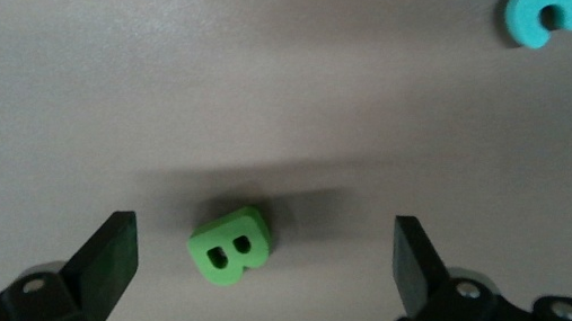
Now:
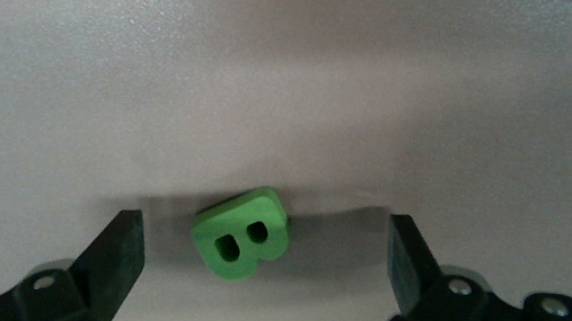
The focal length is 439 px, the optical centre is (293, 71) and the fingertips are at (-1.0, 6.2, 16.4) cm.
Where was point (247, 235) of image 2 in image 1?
[234, 246]
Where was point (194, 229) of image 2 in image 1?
[189, 240]
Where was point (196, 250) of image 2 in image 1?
[190, 256]
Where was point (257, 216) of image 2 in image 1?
[242, 231]
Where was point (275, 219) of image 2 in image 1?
[257, 234]
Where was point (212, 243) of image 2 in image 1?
[204, 253]
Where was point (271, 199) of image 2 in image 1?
[254, 218]
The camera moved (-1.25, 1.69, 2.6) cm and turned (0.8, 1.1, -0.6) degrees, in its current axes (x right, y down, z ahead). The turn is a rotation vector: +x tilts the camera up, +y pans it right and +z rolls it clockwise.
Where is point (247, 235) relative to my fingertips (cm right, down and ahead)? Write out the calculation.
Match in image 1: (234, 246)
Lens distortion: small
Corrected for the turn = (234, 246) rotated by (-0.8, -1.1, 0.6) degrees = (223, 253)
Parallax in x = 223 − 247 = -24 px
Pixels from centre = 223 − 293 = -70 px
Depth = (focal length × move right − pixels from centre × move ahead) / parallax = (439 × (-1.25) − (-70) × 2.6) / (-24) = (-548.75 − (-182)) / (-24) = -366.75 / (-24) = 15.3 cm
Right of the camera = (x − centre x) × depth / focal length = (247 − 293) × 15.3 / 439 = -1.6 cm
Down from the camera = (y − centre y) × depth / focal length = (235 − 71) × 15.3 / 439 = 5.7 cm
From the fingertips = (right, down, depth) − fingertips = (-1.6, 5.7, 15.3) − (-1.0, 6.2, 16.4) = (-0.6, -0.5, -1.1) cm
Between the fingers? yes
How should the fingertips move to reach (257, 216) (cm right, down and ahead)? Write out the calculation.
Match in image 1: (242, 231)
Lens distortion: small
Corrected for the turn = (242, 231) rotated by (-0.8, -1.1, 0.6) degrees = (231, 238)
Parallax in x = 231 − 257 = -26 px
Pixels from centre = 231 − 293 = -62 px
Depth = (focal length × move right − pixels from centre × move ahead) / parallax = (439 × (-1.25) − (-62) × 2.6) / (-26) = (-548.75 − (-161.2)) / (-26) = -387.55 / (-26) = 14.9 cm
Right of the camera = (x − centre x) × depth / focal length = (257 − 293) × 14.9 / 439 = -1.2 cm
Down from the camera = (y − centre y) × depth / focal length = (216 − 71) × 14.9 / 439 = 4.9 cm
From the fingertips = (right, down, depth) − fingertips = (-1.2, 4.9, 14.9) − (-1.0, 6.2, 16.4) = (-0.2, -1.3, -1.5) cm
Between the fingers? maybe
